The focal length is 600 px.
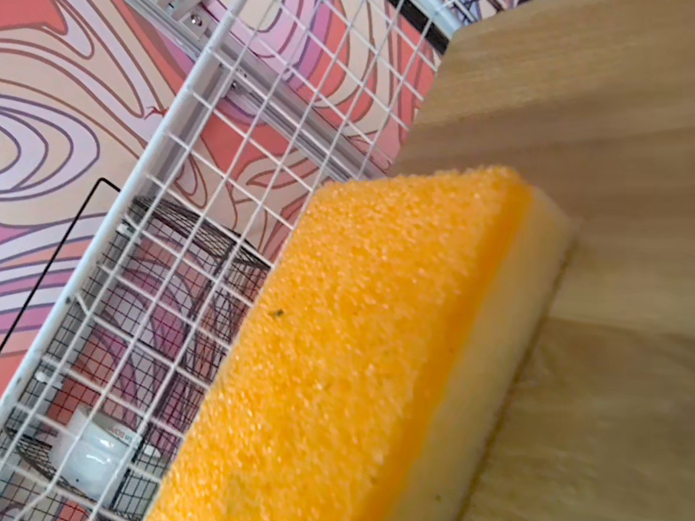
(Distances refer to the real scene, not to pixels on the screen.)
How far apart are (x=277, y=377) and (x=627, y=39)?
4.38 inches

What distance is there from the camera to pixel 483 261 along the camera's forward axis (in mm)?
124

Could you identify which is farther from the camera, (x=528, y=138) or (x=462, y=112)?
(x=462, y=112)

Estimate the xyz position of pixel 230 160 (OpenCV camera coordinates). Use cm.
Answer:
(-14.3, -11.1, 68.6)

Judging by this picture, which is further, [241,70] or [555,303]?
[241,70]

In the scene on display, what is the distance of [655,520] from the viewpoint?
0.330ft

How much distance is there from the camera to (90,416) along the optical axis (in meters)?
0.483

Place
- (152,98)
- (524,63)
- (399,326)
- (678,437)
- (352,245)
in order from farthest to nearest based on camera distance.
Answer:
(152,98)
(524,63)
(352,245)
(399,326)
(678,437)

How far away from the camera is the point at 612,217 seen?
0.433 feet

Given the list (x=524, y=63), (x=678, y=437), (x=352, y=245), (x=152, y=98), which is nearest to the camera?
(x=678, y=437)

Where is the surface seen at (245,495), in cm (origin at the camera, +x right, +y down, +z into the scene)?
(-2.3, 4.7, 12.8)

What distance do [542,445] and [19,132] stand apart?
1.891ft

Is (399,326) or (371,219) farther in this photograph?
(371,219)

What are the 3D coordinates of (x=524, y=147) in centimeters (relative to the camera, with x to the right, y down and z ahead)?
(4.2, -2.7, 16.0)

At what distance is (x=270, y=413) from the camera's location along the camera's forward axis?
0.137m

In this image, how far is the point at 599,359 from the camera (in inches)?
4.66

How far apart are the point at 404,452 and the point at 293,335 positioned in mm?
44

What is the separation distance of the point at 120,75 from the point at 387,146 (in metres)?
0.321

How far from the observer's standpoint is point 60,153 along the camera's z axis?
565mm

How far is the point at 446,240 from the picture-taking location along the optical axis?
13.2 centimetres

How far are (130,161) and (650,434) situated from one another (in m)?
0.593

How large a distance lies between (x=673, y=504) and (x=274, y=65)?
630 mm

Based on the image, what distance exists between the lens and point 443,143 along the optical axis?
183mm
